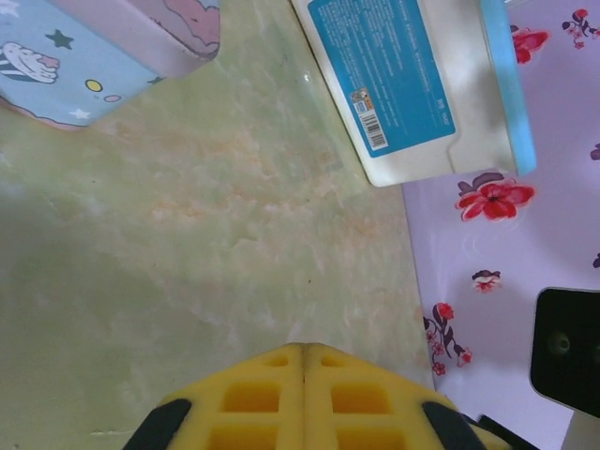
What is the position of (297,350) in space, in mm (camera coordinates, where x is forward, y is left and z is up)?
(85, 1, -29)

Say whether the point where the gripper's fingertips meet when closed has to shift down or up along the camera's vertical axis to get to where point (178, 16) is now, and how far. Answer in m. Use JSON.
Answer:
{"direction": "up", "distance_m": 0.092}

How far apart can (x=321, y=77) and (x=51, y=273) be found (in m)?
0.36

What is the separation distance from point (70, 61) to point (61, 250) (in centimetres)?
6.8

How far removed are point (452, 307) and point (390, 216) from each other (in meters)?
0.21

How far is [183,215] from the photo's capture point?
0.19 meters

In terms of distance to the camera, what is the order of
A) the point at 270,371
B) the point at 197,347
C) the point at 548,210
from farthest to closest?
the point at 548,210, the point at 197,347, the point at 270,371

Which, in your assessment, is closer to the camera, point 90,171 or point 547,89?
point 90,171

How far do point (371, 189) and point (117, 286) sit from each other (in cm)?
38.4

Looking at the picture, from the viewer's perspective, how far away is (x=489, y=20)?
12.42 inches

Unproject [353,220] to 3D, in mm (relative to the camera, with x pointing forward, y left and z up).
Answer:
(405, -59, 4)

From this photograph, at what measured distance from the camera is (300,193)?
312 millimetres

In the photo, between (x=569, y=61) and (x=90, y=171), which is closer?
(x=90, y=171)

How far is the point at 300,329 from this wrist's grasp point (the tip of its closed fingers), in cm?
17.6

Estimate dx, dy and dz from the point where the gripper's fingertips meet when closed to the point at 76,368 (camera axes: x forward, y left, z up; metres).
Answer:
(0.037, 0.082, -0.023)

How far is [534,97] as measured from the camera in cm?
61.8

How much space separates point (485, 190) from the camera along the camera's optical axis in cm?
62.9

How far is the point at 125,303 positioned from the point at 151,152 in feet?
0.25

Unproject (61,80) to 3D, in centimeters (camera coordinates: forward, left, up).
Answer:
(11.9, 7.8, 4.7)

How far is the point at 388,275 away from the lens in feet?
1.53

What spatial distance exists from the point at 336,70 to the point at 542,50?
45.7 centimetres

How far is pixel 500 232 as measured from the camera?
60.4 cm

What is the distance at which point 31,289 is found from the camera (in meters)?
0.12

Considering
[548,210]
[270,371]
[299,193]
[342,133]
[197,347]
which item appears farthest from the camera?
[548,210]

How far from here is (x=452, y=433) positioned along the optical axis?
55 millimetres

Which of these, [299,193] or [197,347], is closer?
[197,347]

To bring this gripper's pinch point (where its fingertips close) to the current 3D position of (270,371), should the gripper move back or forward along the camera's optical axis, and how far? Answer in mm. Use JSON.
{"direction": "back", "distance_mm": 21}
